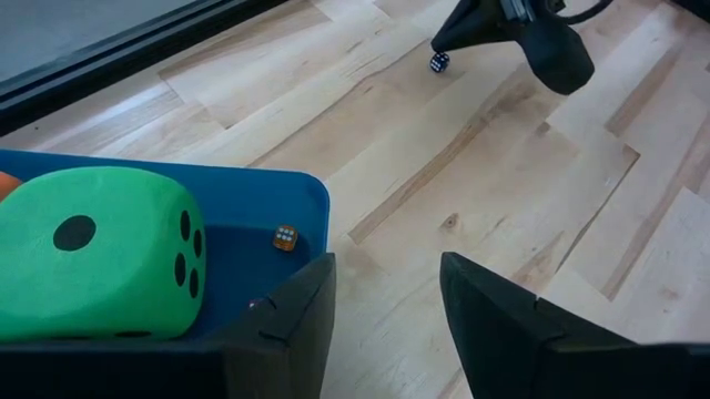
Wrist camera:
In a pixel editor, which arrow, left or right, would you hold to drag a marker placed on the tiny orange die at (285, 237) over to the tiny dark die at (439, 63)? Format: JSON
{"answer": "right"}
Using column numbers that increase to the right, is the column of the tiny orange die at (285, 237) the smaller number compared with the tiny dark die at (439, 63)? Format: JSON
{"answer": "yes"}
